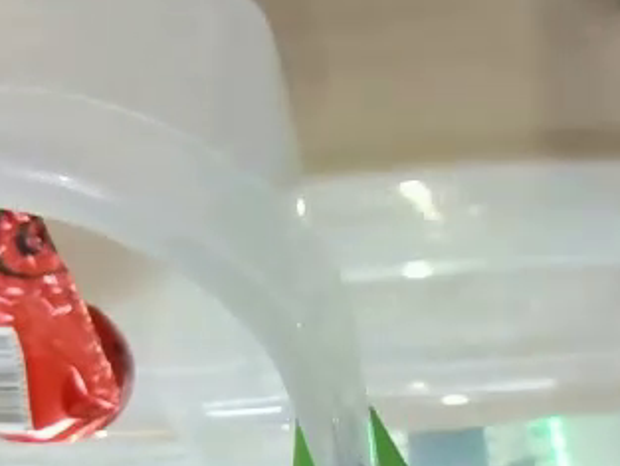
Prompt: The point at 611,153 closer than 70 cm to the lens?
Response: yes

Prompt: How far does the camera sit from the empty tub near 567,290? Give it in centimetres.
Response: around 39.8 cm

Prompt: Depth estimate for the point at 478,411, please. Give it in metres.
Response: around 0.461 m

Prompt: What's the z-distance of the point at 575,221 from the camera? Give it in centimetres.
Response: around 29.9 cm

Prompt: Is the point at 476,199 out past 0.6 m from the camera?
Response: no

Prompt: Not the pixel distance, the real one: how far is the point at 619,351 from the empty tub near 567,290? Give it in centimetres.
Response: around 6.9 cm

